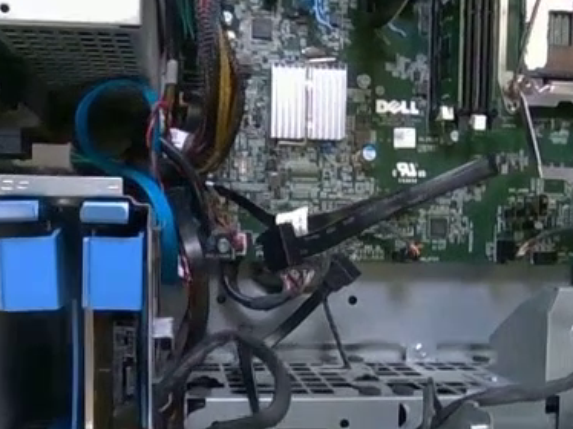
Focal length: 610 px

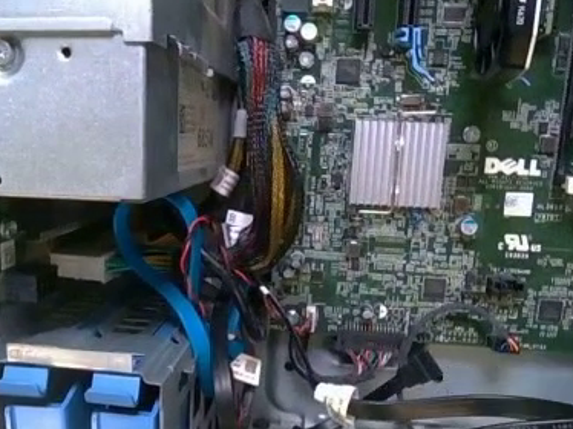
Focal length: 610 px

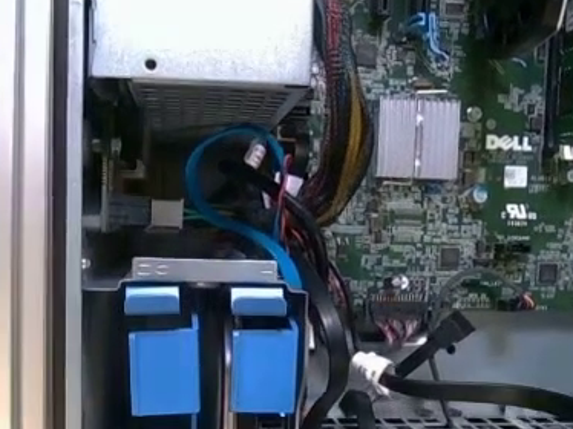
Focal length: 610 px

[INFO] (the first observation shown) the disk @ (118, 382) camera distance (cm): 21.5
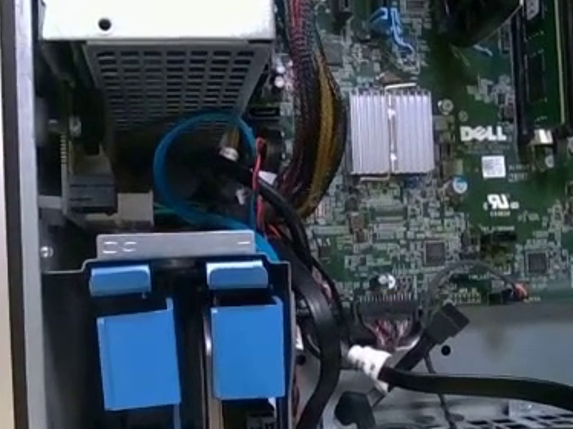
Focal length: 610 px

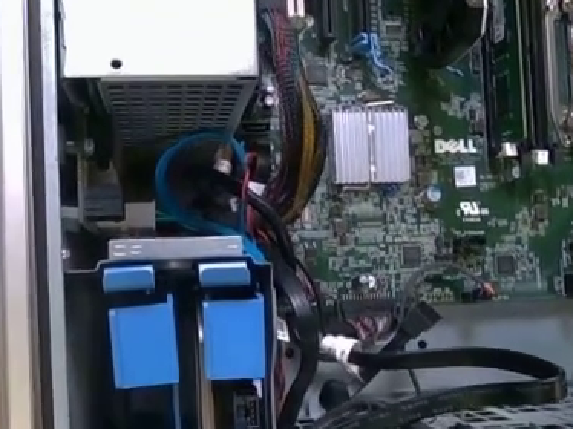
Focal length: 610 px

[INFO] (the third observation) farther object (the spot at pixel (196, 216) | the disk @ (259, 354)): spot at pixel (196, 216)
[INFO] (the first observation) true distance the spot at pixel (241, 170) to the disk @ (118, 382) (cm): 17.0
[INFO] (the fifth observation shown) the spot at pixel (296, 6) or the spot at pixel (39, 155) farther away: spot at pixel (296, 6)
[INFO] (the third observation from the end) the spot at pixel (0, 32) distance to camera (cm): 32.0
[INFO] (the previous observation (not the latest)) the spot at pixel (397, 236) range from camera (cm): 32.3
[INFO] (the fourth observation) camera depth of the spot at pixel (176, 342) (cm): 16.5
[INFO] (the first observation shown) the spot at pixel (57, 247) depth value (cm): 21.0
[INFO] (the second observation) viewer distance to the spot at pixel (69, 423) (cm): 19.4
